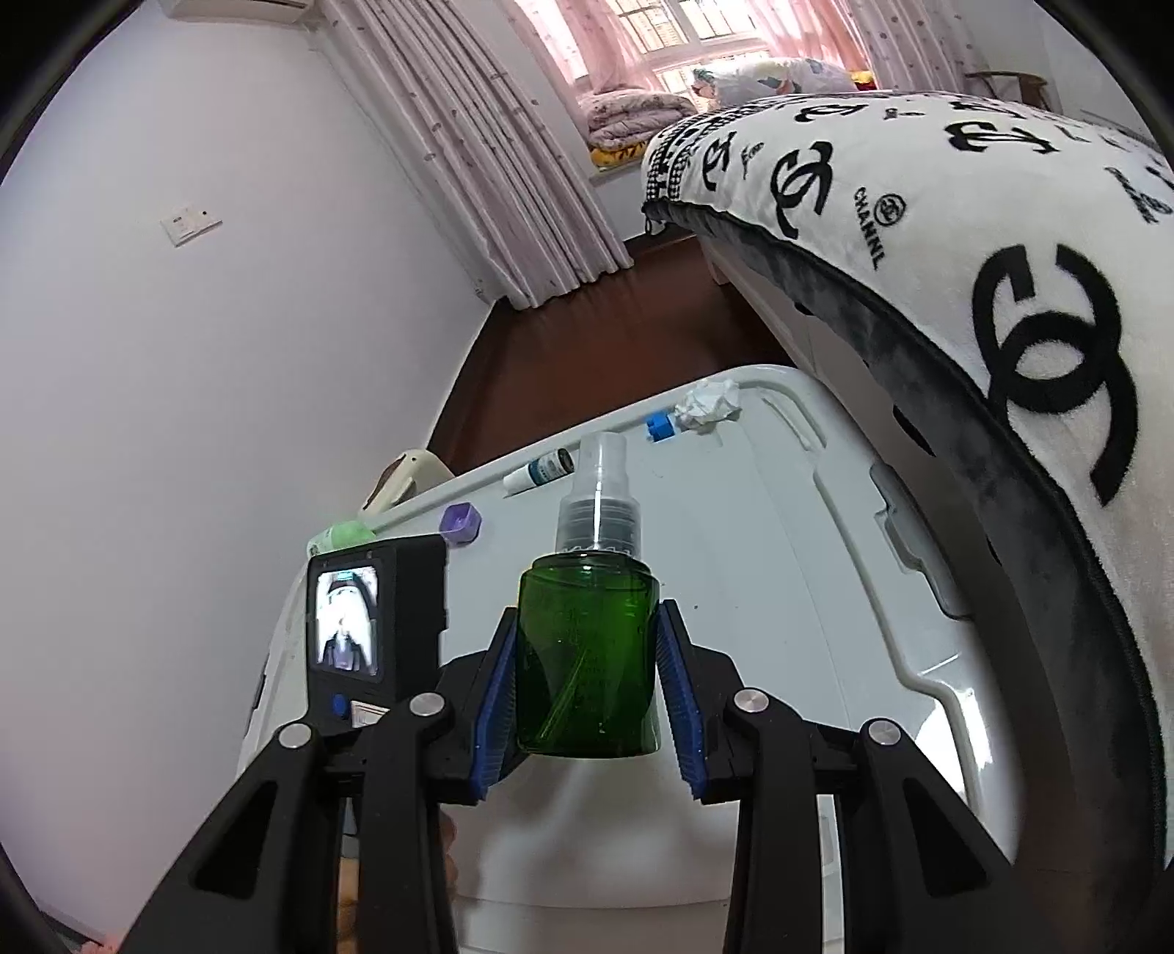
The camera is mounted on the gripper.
1. Is the green bottle too broad to fit between fingers with a 1 centimetre opening?
yep
2. Look at the tissue. Is the green bottle closer to the camera than that, or farther?
closer
3. Direction in the image for moving the tissue to the green bottle? Answer up or down.
down
4. If the green bottle is the reference, is the blue cap near (658, 425) farther from the camera or closer?
farther
5. To get the blue cap near (658, 425) to the green bottle, which way does it have to go in the frame: down or up?
down
